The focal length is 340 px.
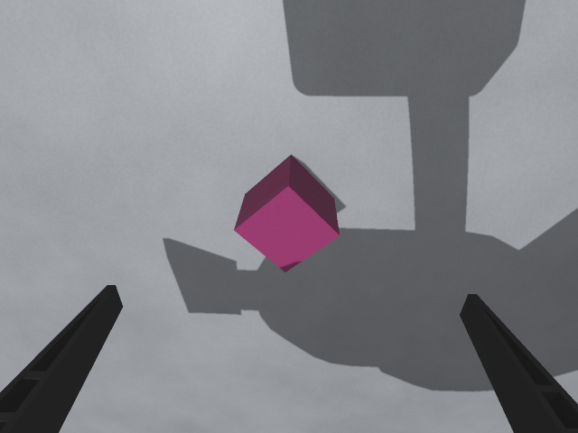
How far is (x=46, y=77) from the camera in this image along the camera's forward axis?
0.10m

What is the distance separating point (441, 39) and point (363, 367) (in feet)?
0.46

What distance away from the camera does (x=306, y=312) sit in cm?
14.2

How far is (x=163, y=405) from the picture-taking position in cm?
18.7

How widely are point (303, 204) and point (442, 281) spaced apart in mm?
74

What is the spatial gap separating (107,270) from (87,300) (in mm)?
23

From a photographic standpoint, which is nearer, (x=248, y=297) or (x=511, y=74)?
(x=511, y=74)

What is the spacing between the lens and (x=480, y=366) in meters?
0.16

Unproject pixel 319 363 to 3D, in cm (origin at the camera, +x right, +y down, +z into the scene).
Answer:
(1.4, 7.0, 16.1)

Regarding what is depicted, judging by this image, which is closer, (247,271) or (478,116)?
(478,116)

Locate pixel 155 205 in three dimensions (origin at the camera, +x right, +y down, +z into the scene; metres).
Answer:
(-0.046, -0.004, 0.117)

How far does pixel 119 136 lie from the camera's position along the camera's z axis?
104 millimetres

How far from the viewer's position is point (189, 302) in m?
0.14

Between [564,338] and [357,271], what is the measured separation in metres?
0.10

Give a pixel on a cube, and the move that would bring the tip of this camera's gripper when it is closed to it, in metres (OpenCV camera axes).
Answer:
(288, 216), offset (-0.001, -0.025, -0.007)

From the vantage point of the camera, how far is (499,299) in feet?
0.44

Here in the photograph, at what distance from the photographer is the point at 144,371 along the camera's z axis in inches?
6.70

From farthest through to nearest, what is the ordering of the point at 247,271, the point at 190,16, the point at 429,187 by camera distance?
the point at 247,271 > the point at 429,187 > the point at 190,16
